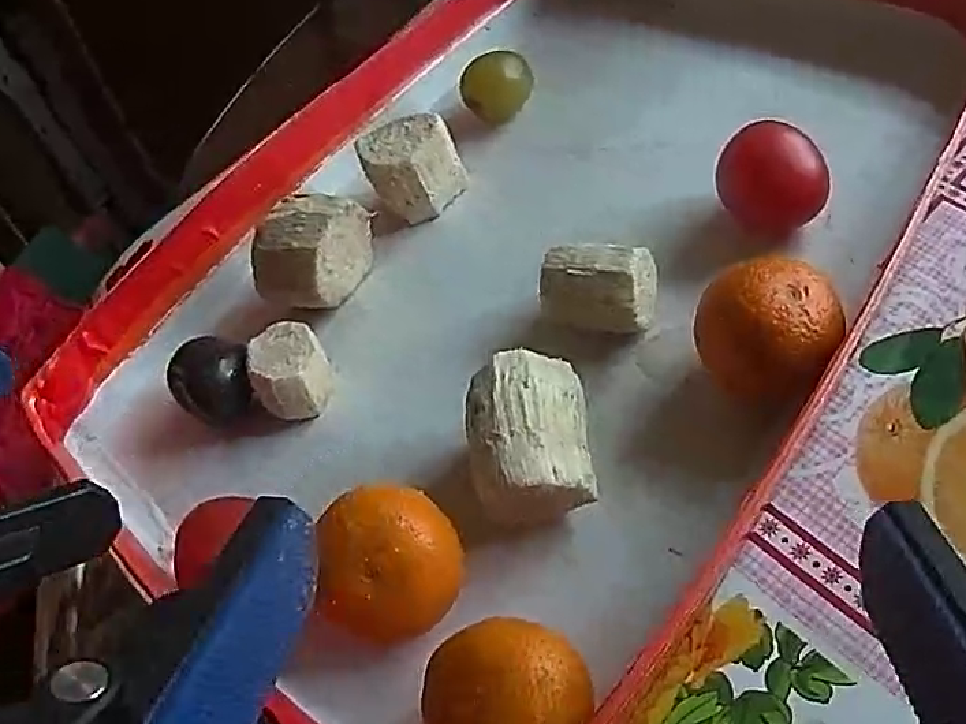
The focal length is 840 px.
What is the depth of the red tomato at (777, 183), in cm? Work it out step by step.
True span ≈ 3.2 cm
Edge pixels: (732, 138), (812, 218)
Span in pixels = √((812 - 732)² + (218 - 138)²) = 113 px
Distance from the camera = focal length × true span / span in pixels = 840 × 3.2 / 113 = 23.8 cm
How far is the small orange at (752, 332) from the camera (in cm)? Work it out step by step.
True span ≈ 3.6 cm
Edge pixels: (697, 351), (840, 303)
Span in pixels = √((840 - 697)² + (351 - 303)²) = 151 px
Distance from the camera = focal length × true span / span in pixels = 840 × 3.6 / 151 = 20.0 cm
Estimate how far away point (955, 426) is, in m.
0.192
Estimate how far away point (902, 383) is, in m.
0.205
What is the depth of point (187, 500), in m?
0.220
